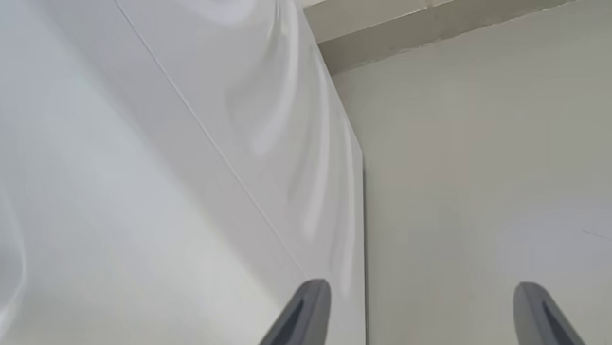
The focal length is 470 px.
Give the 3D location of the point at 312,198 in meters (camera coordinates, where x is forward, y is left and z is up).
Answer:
(0.447, -0.006, -0.025)

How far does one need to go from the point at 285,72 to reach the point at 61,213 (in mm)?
249

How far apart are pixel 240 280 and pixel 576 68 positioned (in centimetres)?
65.2

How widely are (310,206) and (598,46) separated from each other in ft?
1.972

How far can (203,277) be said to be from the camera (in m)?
0.309

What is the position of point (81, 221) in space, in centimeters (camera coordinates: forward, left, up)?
(28.4, 12.1, -2.8)

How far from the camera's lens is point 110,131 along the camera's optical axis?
245mm

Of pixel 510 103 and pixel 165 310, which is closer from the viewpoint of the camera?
pixel 165 310

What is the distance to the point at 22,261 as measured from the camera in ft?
1.033

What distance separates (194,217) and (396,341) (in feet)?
0.948

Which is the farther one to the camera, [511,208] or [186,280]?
[511,208]

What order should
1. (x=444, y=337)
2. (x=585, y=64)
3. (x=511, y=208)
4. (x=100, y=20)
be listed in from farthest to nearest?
1. (x=585, y=64)
2. (x=511, y=208)
3. (x=444, y=337)
4. (x=100, y=20)

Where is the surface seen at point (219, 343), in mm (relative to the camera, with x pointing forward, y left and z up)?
(359, 64, -128)

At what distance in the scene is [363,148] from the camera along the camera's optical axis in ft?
2.489

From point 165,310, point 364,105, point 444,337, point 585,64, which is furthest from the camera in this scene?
point 364,105

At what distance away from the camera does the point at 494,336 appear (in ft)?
1.389

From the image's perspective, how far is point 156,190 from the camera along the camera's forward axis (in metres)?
0.266

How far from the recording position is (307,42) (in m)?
0.586

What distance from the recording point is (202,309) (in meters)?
0.332

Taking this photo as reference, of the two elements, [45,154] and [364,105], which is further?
[364,105]

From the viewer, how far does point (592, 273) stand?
1.388 feet

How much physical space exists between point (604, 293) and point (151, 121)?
1.365ft

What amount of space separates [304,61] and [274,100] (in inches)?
5.93
